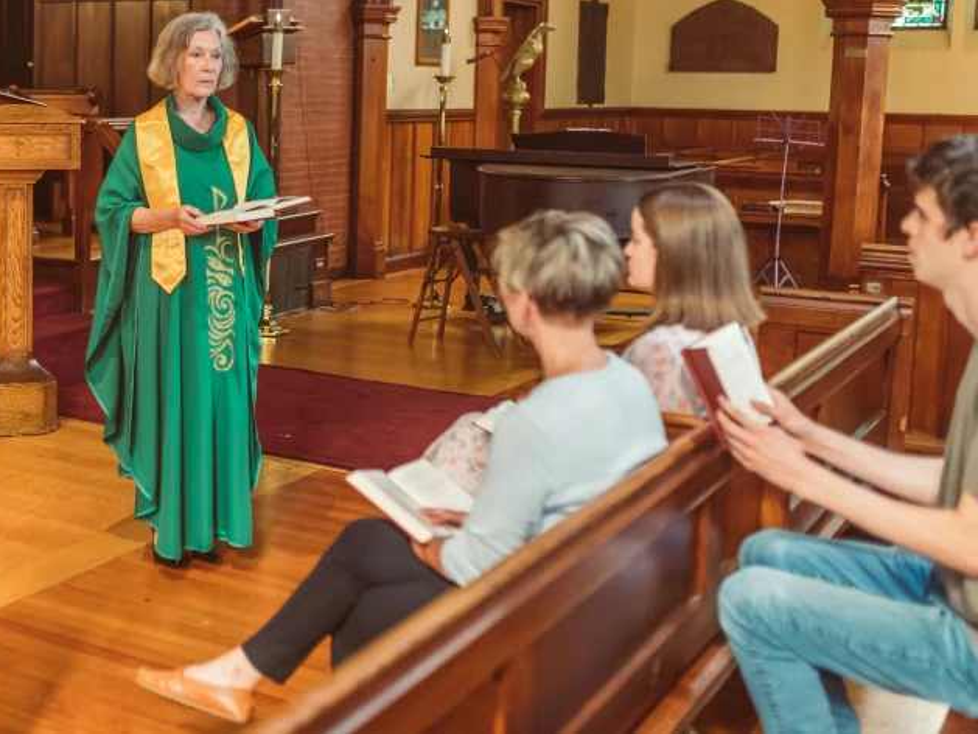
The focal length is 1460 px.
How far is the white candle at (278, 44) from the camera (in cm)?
777.7
